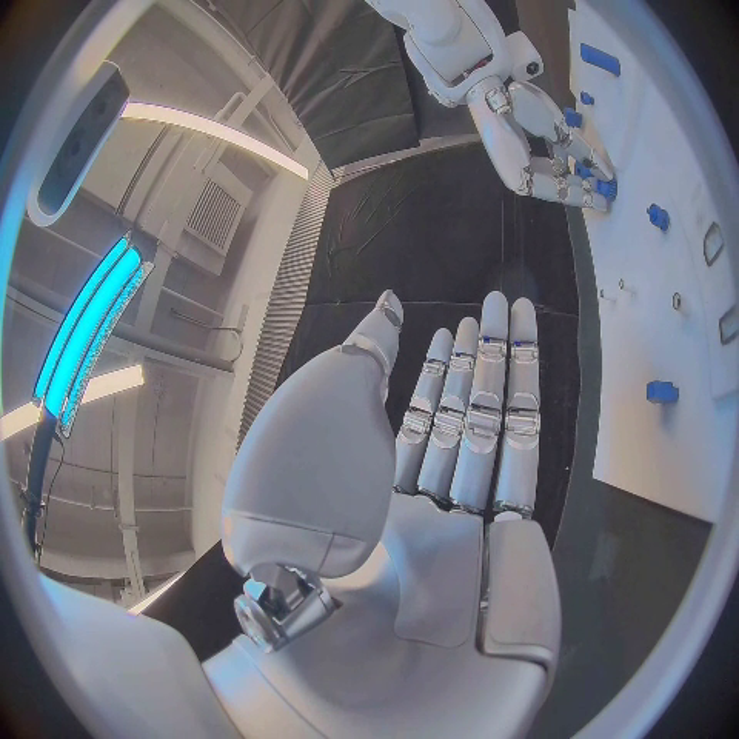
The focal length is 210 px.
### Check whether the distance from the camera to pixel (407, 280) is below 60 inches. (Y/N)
Y

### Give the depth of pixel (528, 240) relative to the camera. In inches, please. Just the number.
24.7

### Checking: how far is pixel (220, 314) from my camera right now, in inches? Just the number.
76.8

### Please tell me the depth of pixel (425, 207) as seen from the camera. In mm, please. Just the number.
904

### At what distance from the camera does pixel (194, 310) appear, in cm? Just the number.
174.1

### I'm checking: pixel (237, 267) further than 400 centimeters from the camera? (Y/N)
N

